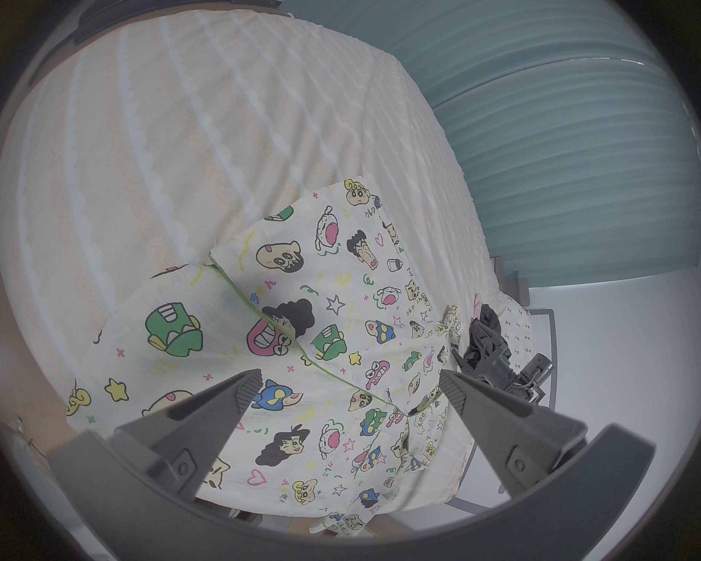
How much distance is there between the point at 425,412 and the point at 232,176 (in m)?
0.54

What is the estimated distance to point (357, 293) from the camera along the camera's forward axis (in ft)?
0.85

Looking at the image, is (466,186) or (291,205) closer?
(291,205)

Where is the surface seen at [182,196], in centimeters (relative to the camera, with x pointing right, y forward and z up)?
(-15.4, 12.9, 7.7)

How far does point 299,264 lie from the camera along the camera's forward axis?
204 millimetres

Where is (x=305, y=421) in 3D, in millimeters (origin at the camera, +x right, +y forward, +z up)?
(-51, 185, -163)

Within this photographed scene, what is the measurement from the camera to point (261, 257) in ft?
0.57

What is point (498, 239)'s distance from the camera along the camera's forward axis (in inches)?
50.42

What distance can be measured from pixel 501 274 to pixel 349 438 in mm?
1782

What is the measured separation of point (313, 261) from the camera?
0.22m

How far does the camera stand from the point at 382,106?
38.9 centimetres

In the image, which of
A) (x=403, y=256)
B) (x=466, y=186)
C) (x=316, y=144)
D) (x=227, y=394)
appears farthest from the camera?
(x=466, y=186)

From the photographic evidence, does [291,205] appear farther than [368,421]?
No

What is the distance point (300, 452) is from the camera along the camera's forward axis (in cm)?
17.6

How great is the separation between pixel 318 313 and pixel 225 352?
10.5cm

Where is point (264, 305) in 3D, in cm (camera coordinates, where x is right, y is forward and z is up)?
(-8.2, 17.2, -2.4)

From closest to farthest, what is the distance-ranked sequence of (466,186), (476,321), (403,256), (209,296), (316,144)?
(209,296) → (316,144) → (403,256) → (476,321) → (466,186)

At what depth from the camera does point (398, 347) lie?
309 millimetres

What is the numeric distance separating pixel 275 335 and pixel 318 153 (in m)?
0.24

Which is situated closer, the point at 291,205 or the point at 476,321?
the point at 291,205

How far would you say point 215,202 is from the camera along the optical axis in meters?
0.15

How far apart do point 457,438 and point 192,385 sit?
0.90m

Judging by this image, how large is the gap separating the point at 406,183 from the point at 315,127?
243 mm
